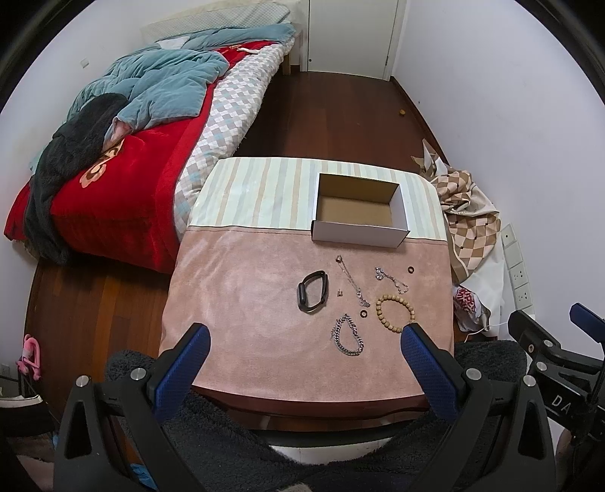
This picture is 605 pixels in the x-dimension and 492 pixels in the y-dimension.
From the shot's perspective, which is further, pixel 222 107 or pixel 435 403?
pixel 222 107

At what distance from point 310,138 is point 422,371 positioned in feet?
4.65

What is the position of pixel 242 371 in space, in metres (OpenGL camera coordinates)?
(-0.106, -0.195, -0.350)

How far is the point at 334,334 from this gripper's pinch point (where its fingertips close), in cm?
27.7

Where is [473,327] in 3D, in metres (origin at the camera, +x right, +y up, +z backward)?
(0.682, -0.283, -0.720)

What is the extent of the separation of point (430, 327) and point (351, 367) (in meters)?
0.17

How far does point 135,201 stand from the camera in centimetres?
45.7

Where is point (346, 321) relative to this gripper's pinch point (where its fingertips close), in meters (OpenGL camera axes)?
(0.075, -0.079, -0.264)

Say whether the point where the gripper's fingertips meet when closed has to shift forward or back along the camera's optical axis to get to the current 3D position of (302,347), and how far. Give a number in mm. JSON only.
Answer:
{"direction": "forward", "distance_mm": 243}

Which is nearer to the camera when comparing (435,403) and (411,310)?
(435,403)

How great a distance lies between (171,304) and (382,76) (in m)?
2.66

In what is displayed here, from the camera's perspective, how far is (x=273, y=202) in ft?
1.63

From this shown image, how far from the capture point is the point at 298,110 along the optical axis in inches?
56.16

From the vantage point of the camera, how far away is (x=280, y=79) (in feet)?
5.59

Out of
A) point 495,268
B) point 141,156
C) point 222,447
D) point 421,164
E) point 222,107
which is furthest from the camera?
point 421,164

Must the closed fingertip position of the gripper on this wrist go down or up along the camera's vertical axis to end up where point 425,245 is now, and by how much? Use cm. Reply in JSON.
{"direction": "up", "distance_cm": 6.0}

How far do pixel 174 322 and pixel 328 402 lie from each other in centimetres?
31.4

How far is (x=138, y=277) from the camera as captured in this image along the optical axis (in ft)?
2.86

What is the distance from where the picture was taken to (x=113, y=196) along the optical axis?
1.493 feet

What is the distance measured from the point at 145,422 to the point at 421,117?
198.3cm

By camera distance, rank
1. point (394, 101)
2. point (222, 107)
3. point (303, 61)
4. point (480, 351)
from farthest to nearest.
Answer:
1. point (303, 61)
2. point (394, 101)
3. point (222, 107)
4. point (480, 351)

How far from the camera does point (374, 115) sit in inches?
56.99

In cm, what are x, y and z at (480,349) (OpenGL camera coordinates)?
(37.0, -19.6, -35.7)

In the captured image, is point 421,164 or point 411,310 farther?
point 421,164

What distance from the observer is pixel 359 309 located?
404mm

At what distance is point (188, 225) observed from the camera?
0.48 metres

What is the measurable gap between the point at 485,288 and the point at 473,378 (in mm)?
872
